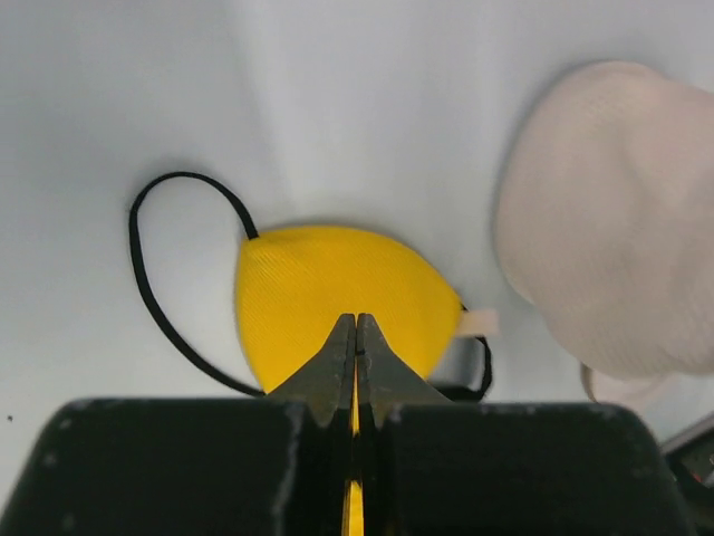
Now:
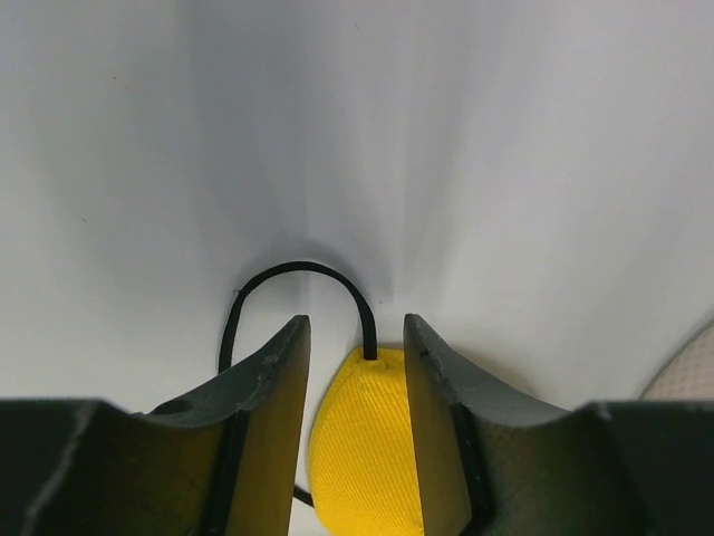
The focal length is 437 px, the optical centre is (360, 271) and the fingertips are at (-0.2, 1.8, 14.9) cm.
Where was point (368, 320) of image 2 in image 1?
[242, 211]
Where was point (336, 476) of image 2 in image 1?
[265, 337]
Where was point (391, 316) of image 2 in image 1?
[257, 204]
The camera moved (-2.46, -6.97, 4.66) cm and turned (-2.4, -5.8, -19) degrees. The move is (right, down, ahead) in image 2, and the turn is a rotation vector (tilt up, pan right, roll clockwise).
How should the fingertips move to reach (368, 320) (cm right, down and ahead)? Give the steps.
In image 1: (242, 211)
Lens distortion: small
With the camera's turn undone = (242, 211) rotated by (2.4, 5.8, 19) degrees = (315, 166)
Shift in y = 166 - 320 = -154 px
Pixels from centre = 166 - 271 = -105 px
Depth = (focal length * move down - pixels from centre * move ahead) / shift = (437 * (-6.97) - (-105) * 4.66) / (-154) = (-3045.89 - (-489.3)) / (-154) = -2556.59 / (-154) = 16.6 cm
Right of the camera = (x - centre x) * depth / focal length = (368 - 360) * 16.6 / 437 = 0.3 cm
Down from the camera = (y - centre y) * depth / focal length = (320 - 271) * 16.6 / 437 = 1.9 cm
Offset = (right, down, depth) - fingertips = (0.3, 1.9, 16.6) - (-0.2, 1.8, 14.9) = (0.5, 0.1, 1.7) cm
Between the fingers? maybe
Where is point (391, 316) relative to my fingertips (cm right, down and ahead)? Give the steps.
In image 1: (257, 204)
Lens distortion: small
With the camera's turn undone = (257, 204) rotated by (2.4, 5.8, 19) degrees = (331, 164)
Shift in y = 164 - 316 = -152 px
Pixels from centre = 164 - 271 = -107 px
Depth = (focal length * move down - pixels from centre * move ahead) / shift = (437 * (-6.97) - (-107) * 4.66) / (-152) = (-3045.89 - (-498.62)) / (-152) = -2547.27 / (-152) = 16.8 cm
Right of the camera = (x - centre x) * depth / focal length = (391 - 360) * 16.8 / 437 = 1.2 cm
Down from the camera = (y - centre y) * depth / focal length = (316 - 271) * 16.8 / 437 = 1.7 cm
Offset = (right, down, depth) - fingertips = (1.2, 1.7, 16.8) - (-0.2, 1.8, 14.9) = (1.4, -0.1, 1.9) cm
Between the fingers? maybe
